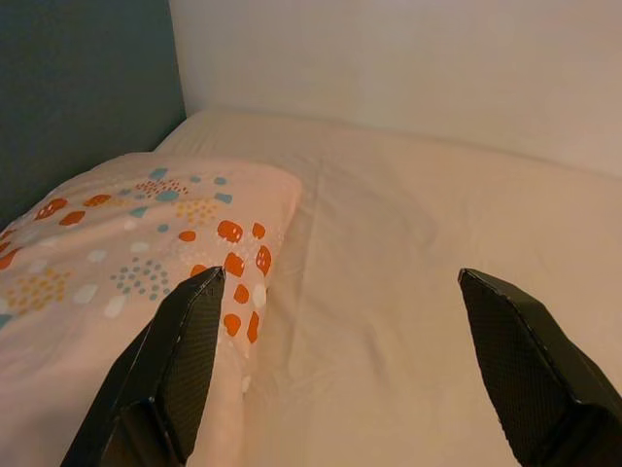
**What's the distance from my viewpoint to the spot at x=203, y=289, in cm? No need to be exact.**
10 cm

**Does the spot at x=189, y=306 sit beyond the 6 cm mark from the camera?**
yes

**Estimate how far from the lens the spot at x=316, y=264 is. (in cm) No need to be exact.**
63 cm

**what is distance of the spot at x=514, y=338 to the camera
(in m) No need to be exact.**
0.08 m

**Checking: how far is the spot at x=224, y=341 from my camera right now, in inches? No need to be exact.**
16 in

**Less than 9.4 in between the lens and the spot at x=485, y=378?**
yes

